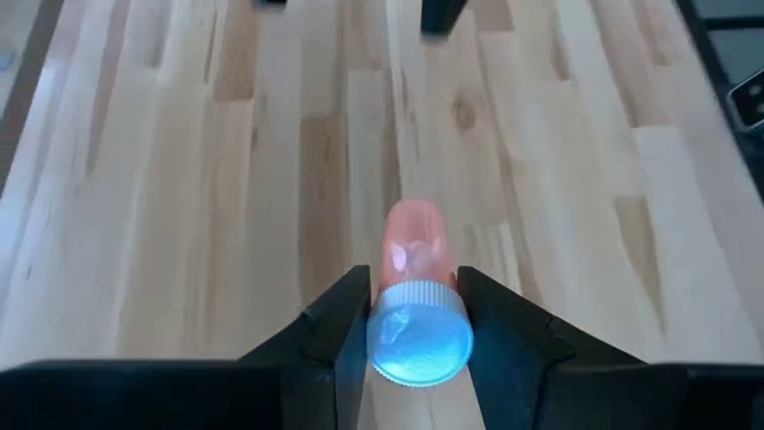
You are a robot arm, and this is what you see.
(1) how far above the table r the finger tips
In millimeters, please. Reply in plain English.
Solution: The tips are 197 mm up.
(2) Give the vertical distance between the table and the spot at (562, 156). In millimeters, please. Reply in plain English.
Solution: Its height is 0 mm.
